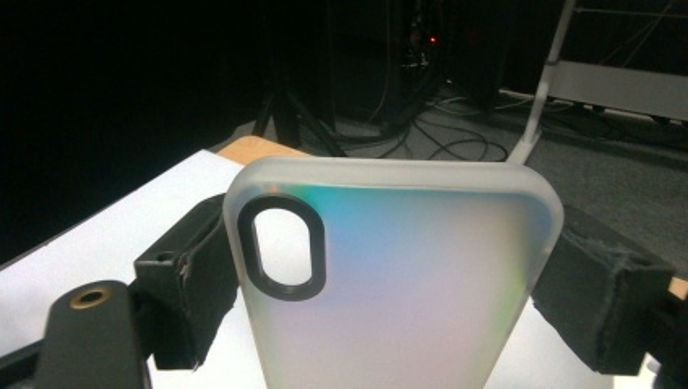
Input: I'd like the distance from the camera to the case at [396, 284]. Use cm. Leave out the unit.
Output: 7.7
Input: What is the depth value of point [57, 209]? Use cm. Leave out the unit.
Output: 95.9
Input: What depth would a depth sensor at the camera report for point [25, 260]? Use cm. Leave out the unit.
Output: 42.3
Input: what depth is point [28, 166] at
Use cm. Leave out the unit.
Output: 87.0
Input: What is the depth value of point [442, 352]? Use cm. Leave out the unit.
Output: 8.8
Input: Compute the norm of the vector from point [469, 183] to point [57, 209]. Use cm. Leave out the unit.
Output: 120.5
